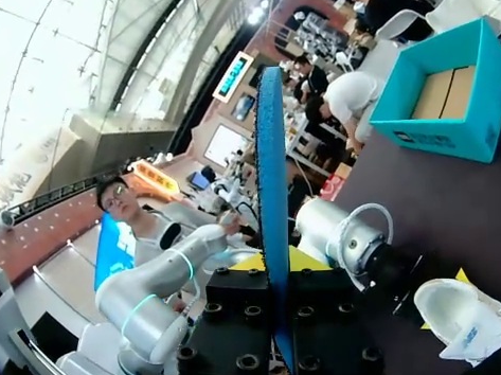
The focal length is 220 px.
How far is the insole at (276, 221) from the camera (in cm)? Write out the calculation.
Physical size ≈ 1.0 cm
Edge pixels: (260, 222), (287, 221)
Size in the image = √((287 − 260)² + (222 − 221)²) = 27 px
Depth = focal length × physical size ÷ size in the image = 220 × 1.0 ÷ 27 = 8.1 cm
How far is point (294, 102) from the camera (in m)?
3.786
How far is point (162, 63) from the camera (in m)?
5.379
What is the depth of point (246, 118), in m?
7.317
